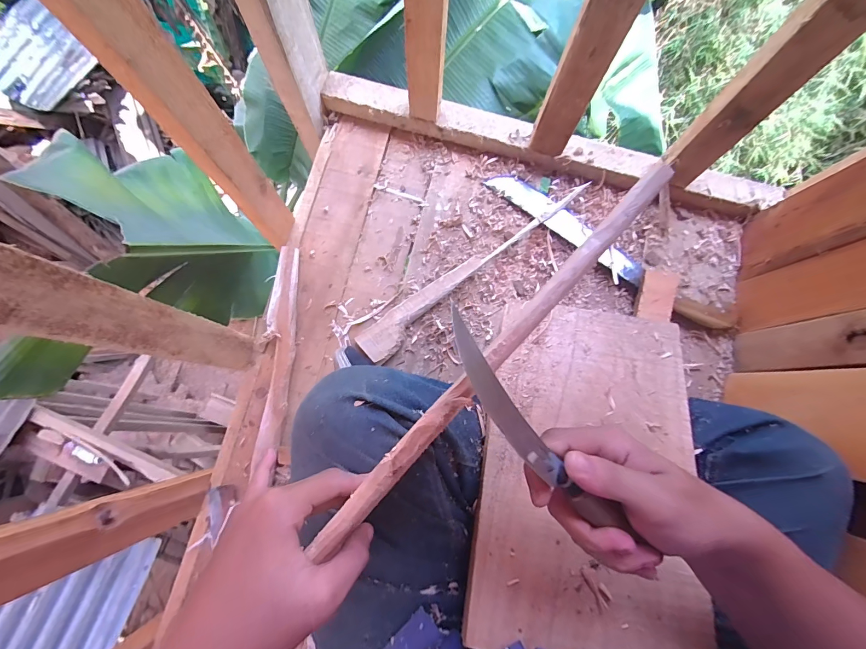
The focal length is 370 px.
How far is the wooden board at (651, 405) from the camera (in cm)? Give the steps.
Endpoints: (588, 308), (588, 648)
Actual span ≈ 33.2 cm
Span in the image = 648 - 308 = 340 px
Distance = focal length · actual span / span in the image = 370 · 33.2 / 340 = 36.1 cm
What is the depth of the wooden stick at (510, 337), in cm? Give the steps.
Endpoints: (668, 162), (310, 560)
Actual span ≈ 30.5 cm
Span in the image = √((668 - 310)² + (560 - 162)²) = 535 px
Distance = focal length · actual span / span in the image = 370 · 30.5 / 535 = 21.1 cm
